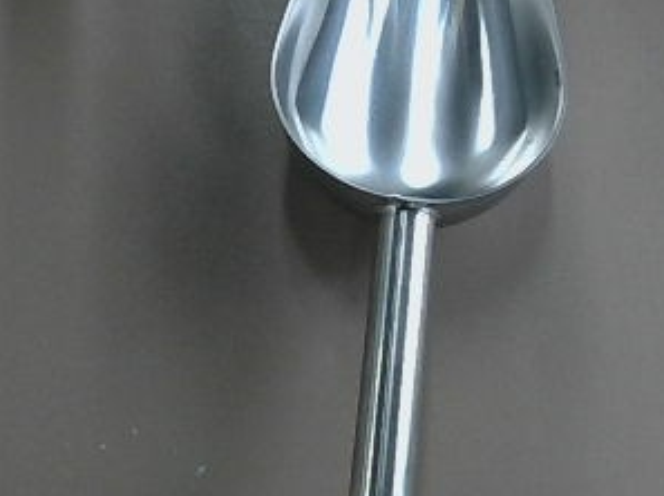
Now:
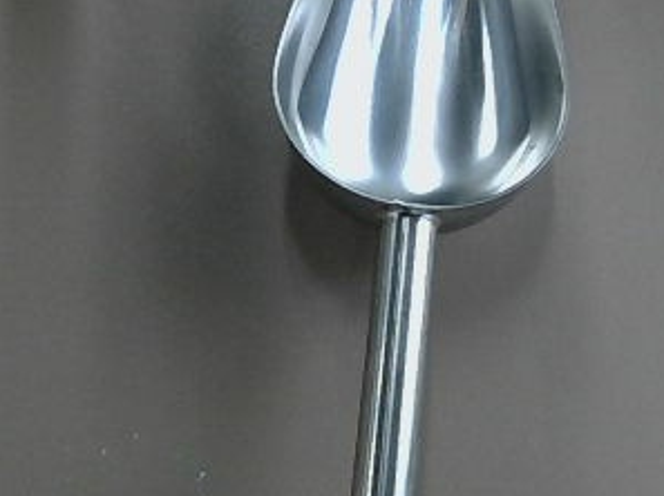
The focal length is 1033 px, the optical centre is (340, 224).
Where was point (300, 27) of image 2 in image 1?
[298, 23]
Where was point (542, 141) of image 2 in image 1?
[539, 135]
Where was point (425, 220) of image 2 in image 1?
[424, 213]
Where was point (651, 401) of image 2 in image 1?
[649, 394]
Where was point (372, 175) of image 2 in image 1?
[370, 169]
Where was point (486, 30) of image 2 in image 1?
[483, 25]
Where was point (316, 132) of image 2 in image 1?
[314, 128]
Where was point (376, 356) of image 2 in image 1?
[375, 351]
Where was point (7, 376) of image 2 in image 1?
[7, 372]
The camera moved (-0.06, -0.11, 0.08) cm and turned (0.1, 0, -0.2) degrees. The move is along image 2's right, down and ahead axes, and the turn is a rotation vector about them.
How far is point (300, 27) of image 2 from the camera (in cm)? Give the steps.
Same point in image 1: (298, 23)
Lens distortion: small
Corrected for the turn = (298, 23) rotated by (-0.1, 0, 0.2) degrees = (299, 25)
Disparity in y = 25 - 27 = -2 px, too small to triangulate
Estimated depth ≈ 34.2 cm
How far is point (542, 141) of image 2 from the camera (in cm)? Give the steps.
Same point in image 1: (539, 135)
Lens distortion: small
Corrected for the turn = (539, 135) rotated by (-0.1, 0, 0.2) degrees = (539, 138)
Disparity in x = 539 - 542 = -3 px, too small to triangulate
Estimated depth ≈ 33.0 cm
